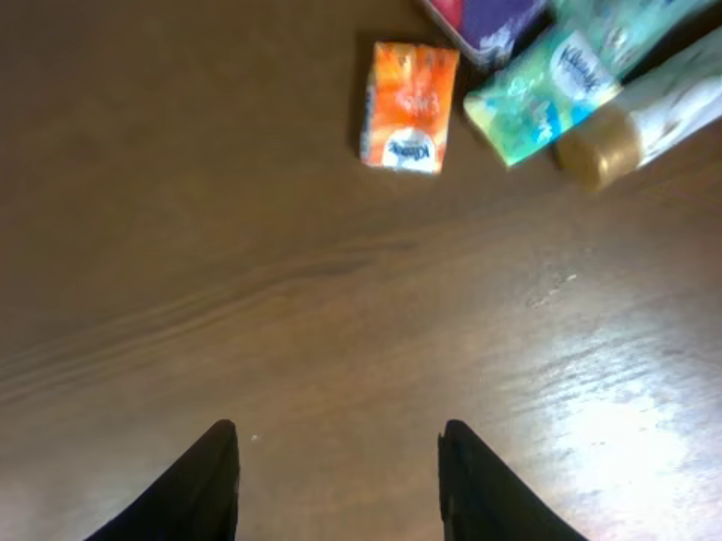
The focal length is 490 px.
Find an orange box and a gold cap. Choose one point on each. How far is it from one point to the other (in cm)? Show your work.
Orange box: pixel (414, 68), depth ≈ 31.1 cm
Gold cap: pixel (597, 151), depth ≈ 29.0 cm
Gap across the image ≈ 12.1 cm
Depth gap = 31.1 - 29.0 = 2.1 cm
Total distance = sqrt(gap across the image^2 + depth gap^2) = sqrt(12.1^2 + 2.1^2) = 12.3 cm
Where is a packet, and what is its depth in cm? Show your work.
Location: (540, 96)
Edge pixels: (515, 62), (565, 130)
Size in pixels = sqrt((565 - 515)^2 + (130 - 62)^2) = 84 px
Real size ≈ 5.1 cm
Distance from the camera = focal length * real size / size in pixels = 490 * 5.1 / 84 = 29.8 cm
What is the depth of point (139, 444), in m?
0.404
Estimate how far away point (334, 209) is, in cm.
35.9
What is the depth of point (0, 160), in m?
0.369
